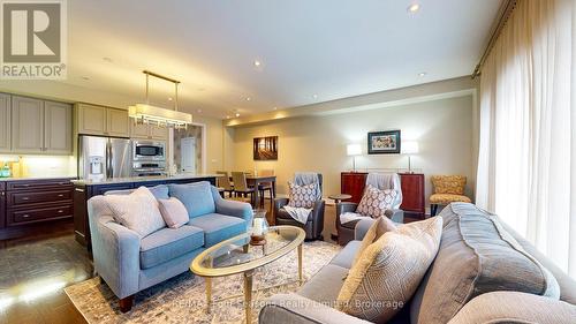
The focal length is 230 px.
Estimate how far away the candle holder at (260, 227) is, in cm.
204.5
